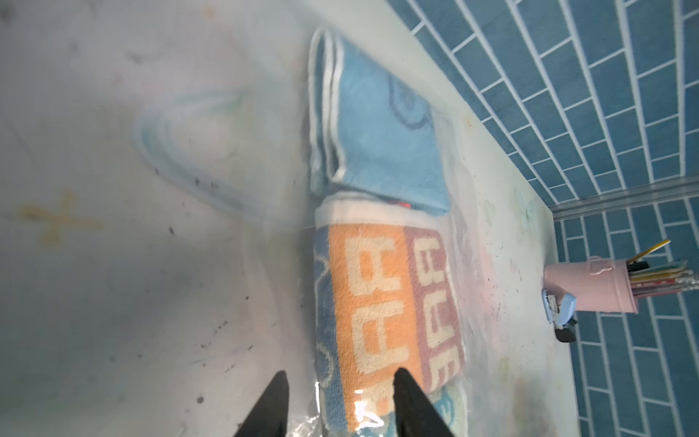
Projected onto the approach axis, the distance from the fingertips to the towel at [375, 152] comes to 13.4 cm.
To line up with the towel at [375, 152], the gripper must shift right.
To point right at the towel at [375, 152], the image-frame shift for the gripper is up.
